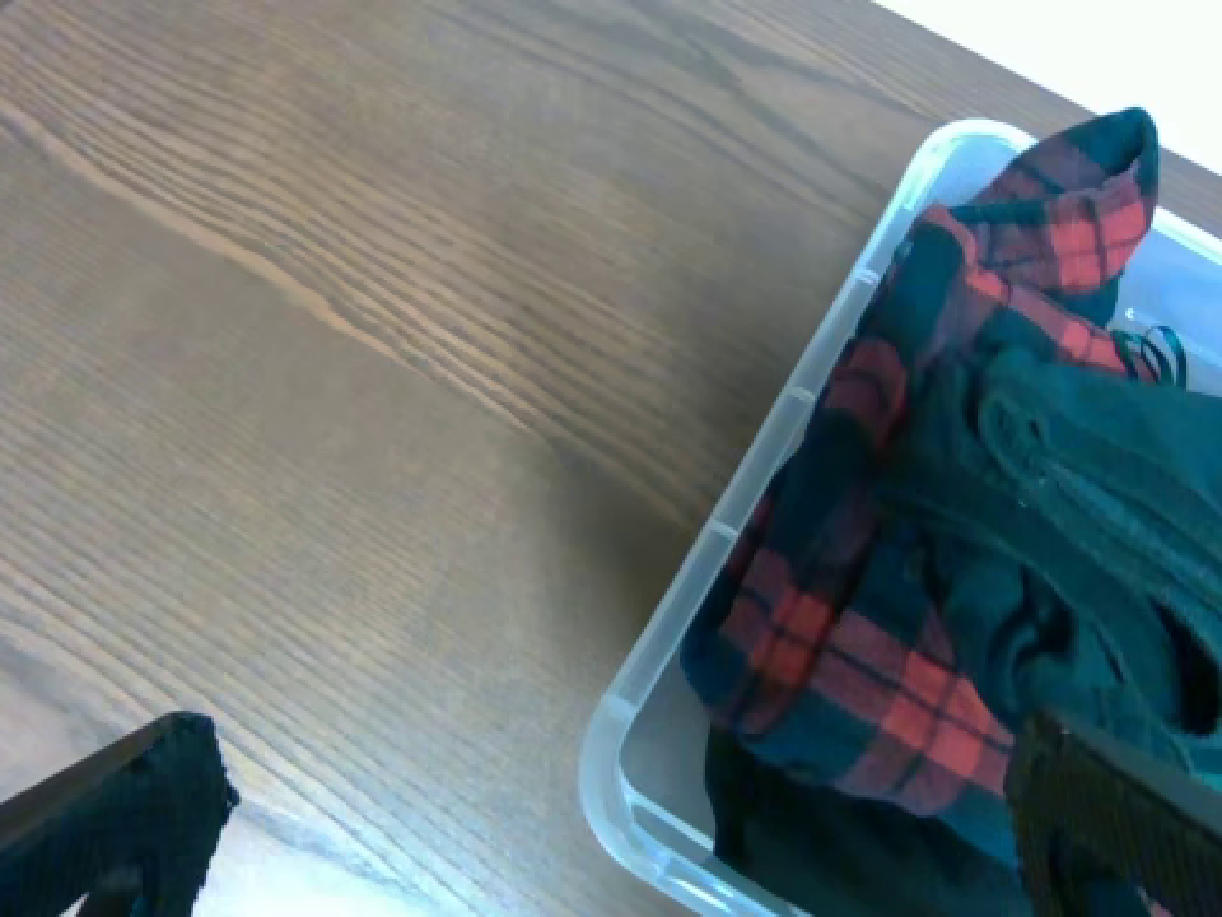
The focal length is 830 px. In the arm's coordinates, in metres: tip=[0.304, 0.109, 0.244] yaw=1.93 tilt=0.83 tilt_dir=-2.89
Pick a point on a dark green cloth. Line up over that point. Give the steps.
Dark green cloth: at (1169, 551)
Going straight down, the gripper lands at: (520, 771)
Error right in the picture ≈ 0.156 m
Error up in the picture ≈ 0.050 m
Picture right, in the arm's axes = (cos(yaw), sin(yaw)) = (cos(1.93), sin(1.93)) = (-0.352, 0.936)
Picture up, in the arm's axes = (-sin(yaw), cos(yaw)) = (-0.936, -0.352)
Move = error right × picture right + error up × picture up = 0.156 × (-0.352, 0.936) + 0.050 × (-0.936, -0.352) = (-0.102, 0.128) m
Target = tip + move = (0.304, 0.109) + (-0.102, 0.128) = (0.202, 0.237) m
Distance to move = √((-0.102)² + 0.128²) = 0.164 m
Lined up before moving (within 0.02 m)? 0.164 ≥ 0.02, so no
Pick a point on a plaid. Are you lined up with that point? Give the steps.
Plaid: at (821, 663)
Going straight down, the gripper lands at: (520, 771)
Error right in the picture ≈ 0.082 m
Error up in the picture ≈ 0.028 m
Picture right, in the arm's axes = (cos(yaw), sin(yaw)) = (cos(1.93), sin(1.93)) = (-0.352, 0.936)
Picture up, in the arm's axes = (-sin(yaw), cos(yaw)) = (-0.936, -0.352)
Move = error right × picture right + error up × picture up = 0.082 × (-0.352, 0.936) + 0.028 × (-0.936, -0.352) = (-0.055, 0.067) m
Target = tip + move = (0.304, 0.109) + (-0.055, 0.067) = (0.249, 0.176) m
Distance to move = √((-0.055)² + 0.067²) = 0.087 m
Lined up (within 0.02 m)? 0.087 ≥ 0.02, so no
